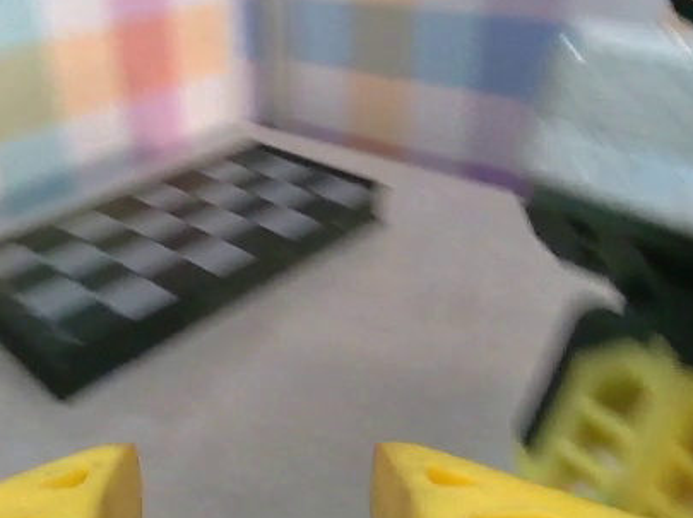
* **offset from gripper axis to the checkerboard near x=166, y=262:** 0.066 metres to the left and 0.186 metres down
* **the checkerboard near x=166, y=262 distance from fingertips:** 0.443 metres
